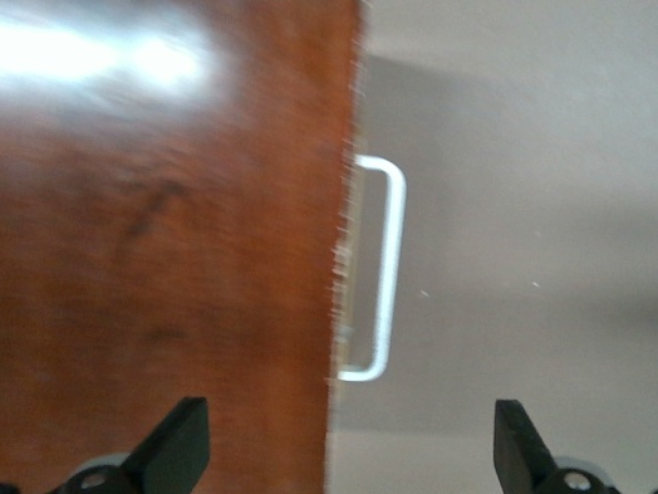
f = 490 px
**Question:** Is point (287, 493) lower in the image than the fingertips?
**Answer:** yes

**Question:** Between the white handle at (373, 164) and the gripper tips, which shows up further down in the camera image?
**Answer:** the gripper tips

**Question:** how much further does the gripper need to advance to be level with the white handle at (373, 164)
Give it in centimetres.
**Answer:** 33.6

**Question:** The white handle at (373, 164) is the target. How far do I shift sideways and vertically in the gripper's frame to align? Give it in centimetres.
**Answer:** right by 0.1, then up by 11.1

